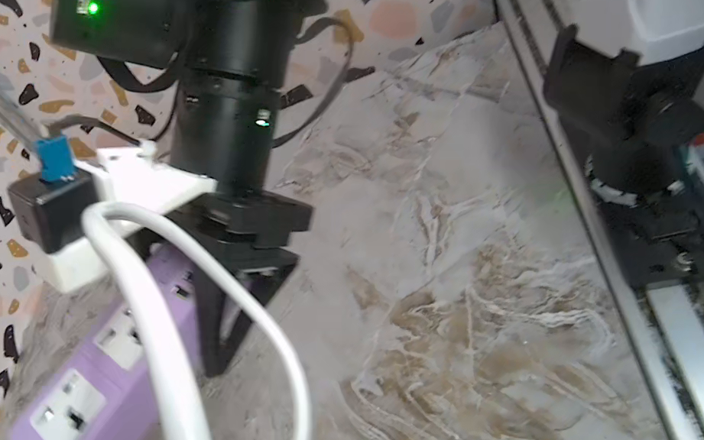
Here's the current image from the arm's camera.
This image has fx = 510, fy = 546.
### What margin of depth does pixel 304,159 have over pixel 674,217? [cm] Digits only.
20.2

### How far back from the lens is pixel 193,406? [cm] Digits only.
8.3

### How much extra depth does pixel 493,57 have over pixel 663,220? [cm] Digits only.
19.0

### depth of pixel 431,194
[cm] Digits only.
58.8

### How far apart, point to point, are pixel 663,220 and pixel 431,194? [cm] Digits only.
18.9

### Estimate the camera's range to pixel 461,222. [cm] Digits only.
55.7

